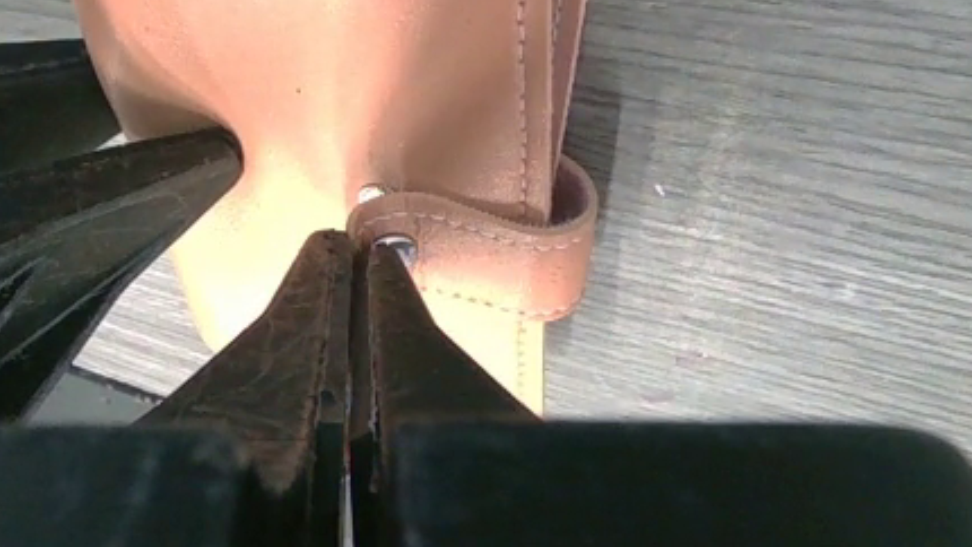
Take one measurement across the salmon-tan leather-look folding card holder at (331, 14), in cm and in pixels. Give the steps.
Actual span ≈ 7.4 cm
Opposite edges: (99, 78), (581, 170)
Span in pixels = sqrt((581 - 99)^2 + (170 - 78)^2) = 491 px
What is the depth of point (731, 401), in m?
0.178
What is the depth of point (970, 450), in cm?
16.2
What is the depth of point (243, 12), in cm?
13.4
